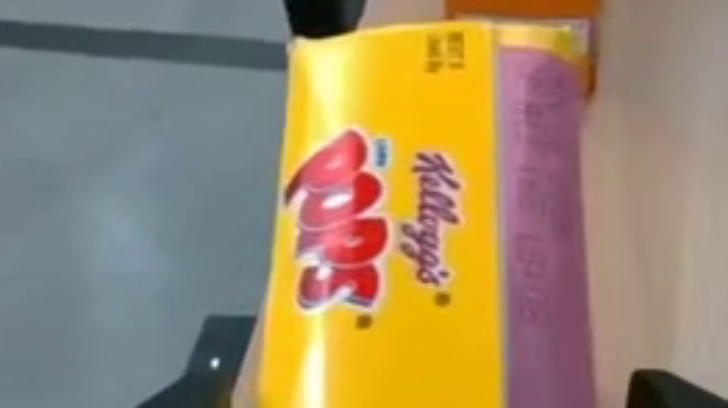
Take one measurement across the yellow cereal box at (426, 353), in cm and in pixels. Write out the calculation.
Physical size ≈ 3.6 cm
Endpoints: (259, 353), (590, 353)
Size in the image = 590 - 259 = 331 px
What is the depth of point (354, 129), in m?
0.109
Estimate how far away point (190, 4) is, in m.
1.819
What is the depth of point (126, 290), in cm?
147.6
